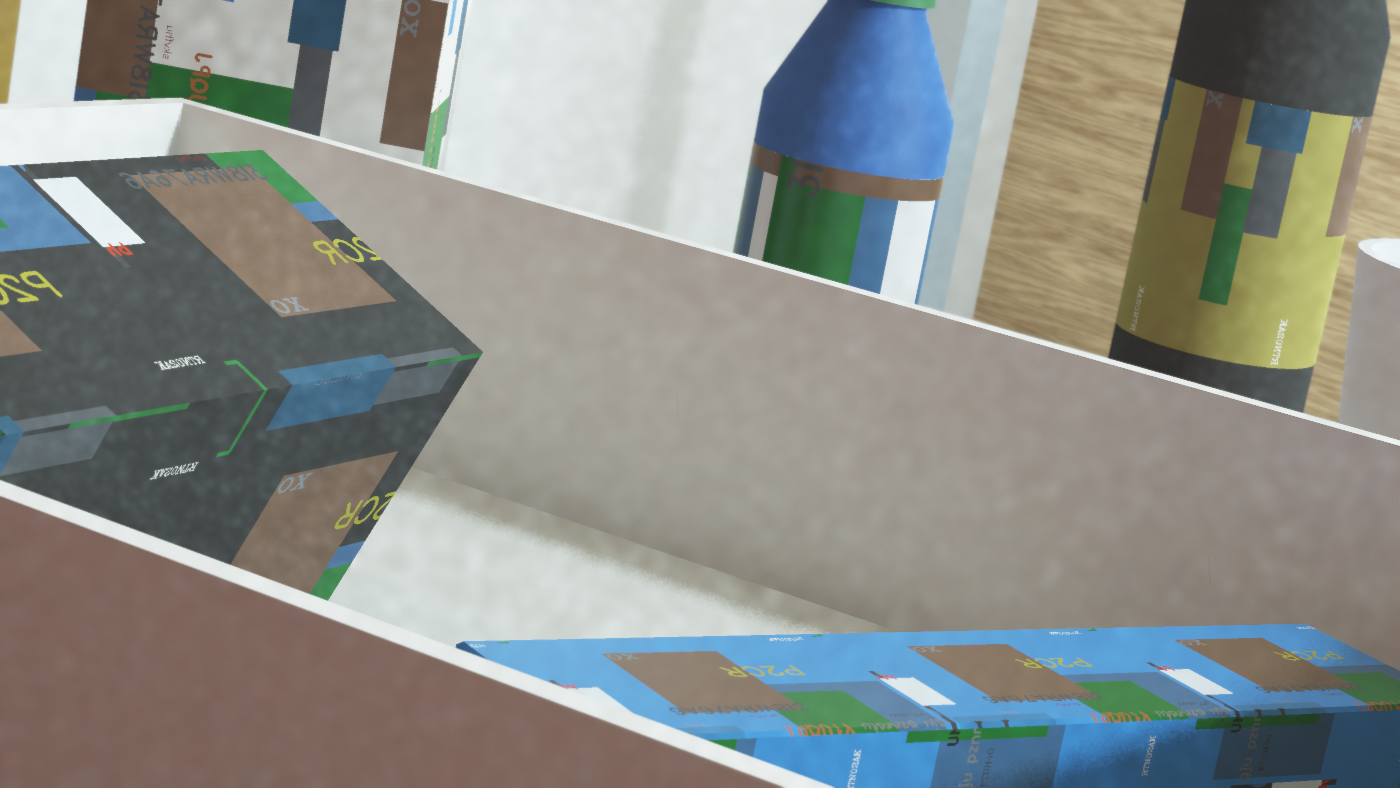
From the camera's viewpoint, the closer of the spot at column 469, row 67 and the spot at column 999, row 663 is the spot at column 999, row 663.
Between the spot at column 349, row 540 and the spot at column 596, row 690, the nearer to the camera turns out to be the spot at column 596, row 690.
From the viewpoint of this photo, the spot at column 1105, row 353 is 452 cm away.
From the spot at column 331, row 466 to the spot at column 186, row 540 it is 4 cm.
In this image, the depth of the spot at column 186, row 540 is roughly 52 cm.
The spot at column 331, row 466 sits 54 cm from the camera.
